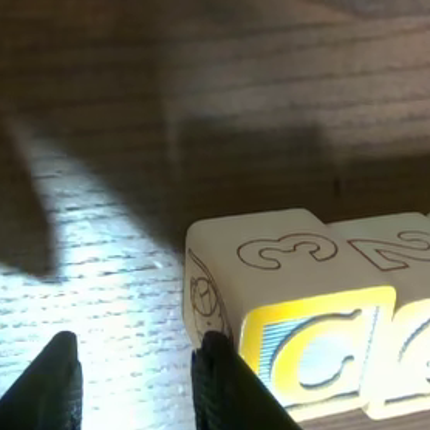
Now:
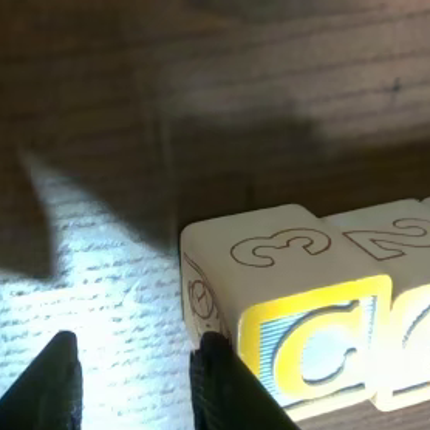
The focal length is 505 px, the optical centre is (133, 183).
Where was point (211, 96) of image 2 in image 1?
[312, 88]
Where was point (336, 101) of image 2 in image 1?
[426, 100]
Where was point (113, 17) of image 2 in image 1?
[233, 3]
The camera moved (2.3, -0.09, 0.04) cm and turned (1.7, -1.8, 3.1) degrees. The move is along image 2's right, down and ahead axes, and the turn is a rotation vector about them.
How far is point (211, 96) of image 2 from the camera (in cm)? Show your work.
In image 1: (312, 88)
Lens distortion: small
With the camera's turn undone = (312, 88) rotated by (-1.7, 1.8, -3.1) degrees = (324, 92)
Parallax in x = 324 − 211 = 113 px
Pixels from centre = 324 − 133 = 191 px
Depth = (focal length × move right − pixels from centre × move ahead) ÷ parallax = (505 × 2.3 − 191 × 0.04) ÷ 113 = (1161.5 − 7.64) ÷ 113 = 1153.86 ÷ 113 = 10.2 cm
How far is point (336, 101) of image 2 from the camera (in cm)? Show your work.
In image 1: (426, 100)
Lens distortion: small
With the camera's turn undone = (426, 100) rotated by (-1.7, 1.8, -3.1) degrees = (441, 98)
Parallax in x = 441 − 336 = 105 px
Pixels from centre = 441 − 133 = 308 px
Depth = (focal length × move right − pixels from centre × move ahead) ÷ parallax = (505 × 2.3 − 308 × 0.04) ÷ 105 = (1161.5 − 12.32) ÷ 105 = 1149.18 ÷ 105 = 10.9 cm
